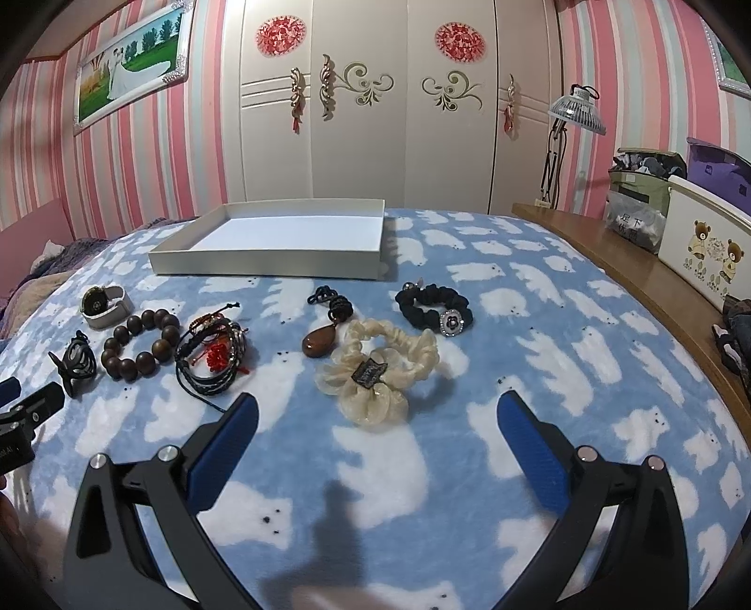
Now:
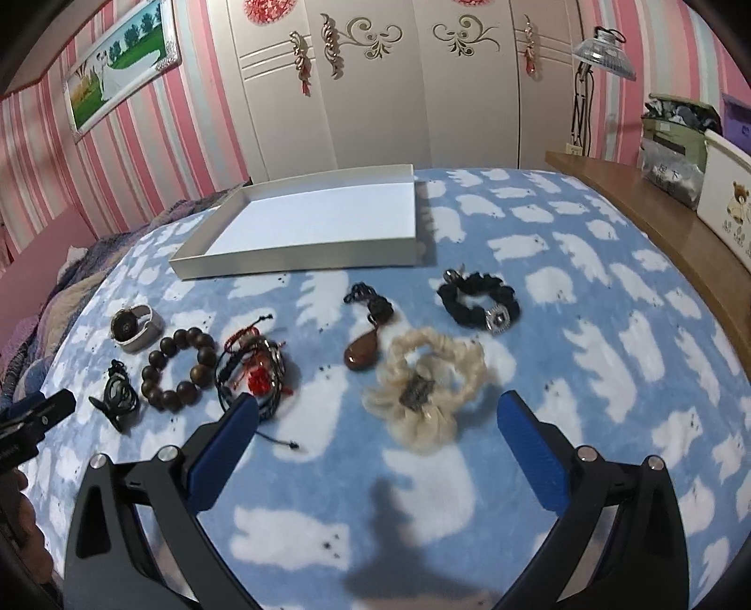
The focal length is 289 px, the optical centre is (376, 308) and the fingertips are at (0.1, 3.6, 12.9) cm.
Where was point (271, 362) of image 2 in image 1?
[232, 341]
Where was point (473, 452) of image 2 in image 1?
[426, 434]
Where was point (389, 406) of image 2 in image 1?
[341, 382]
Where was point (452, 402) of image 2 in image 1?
[403, 378]
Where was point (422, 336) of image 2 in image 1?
[379, 326]
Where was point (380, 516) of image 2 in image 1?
[327, 496]
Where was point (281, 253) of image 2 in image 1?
[254, 256]
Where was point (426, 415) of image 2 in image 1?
[378, 394]
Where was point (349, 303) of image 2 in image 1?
[312, 304]
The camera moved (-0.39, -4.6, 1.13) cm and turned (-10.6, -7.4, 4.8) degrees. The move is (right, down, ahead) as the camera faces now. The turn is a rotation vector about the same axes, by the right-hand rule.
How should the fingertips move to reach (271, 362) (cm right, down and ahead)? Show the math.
Match in image 1: (232, 341)
Lens distortion: small
Corrected for the turn = (232, 341) rotated by (10.6, 7.4, -4.8) degrees = (278, 297)
Parallax in y = 297 - 362 = -65 px
Pixels from centre = 297 - 308 = -11 px
Depth = (focal length · move down - pixels from centre · move ahead) / parallax = (289 · (-4.6) - (-11) · 1.13) / (-65) = (-1329.4 - (-12.43)) / (-65) = -1316.97 / (-65) = 20.3 cm
Right of the camera ≈ -7.8 cm
Down from the camera ≈ 4.0 cm
From the fingertips = (right, down, depth) - fingertips = (-7.8, 4.0, 20.3) - (0.1, 3.6, 12.9) = (-7.9, 0.4, 7.4) cm
Would closing now pinch that exact spot? no
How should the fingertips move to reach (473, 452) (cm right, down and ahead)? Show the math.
Match in image 1: (426, 434)
Lens distortion: too large to triangulate
Depth by eye ≈ 15.4 cm
Right of the camera ≈ 6.0 cm
Down from the camera ≈ 8.8 cm
From the fingertips = (right, down, depth) - fingertips = (6.0, 8.8, 15.4) - (0.1, 3.6, 12.9) = (5.9, 5.2, 2.5) cm
Would closing now pinch that exact spot? no
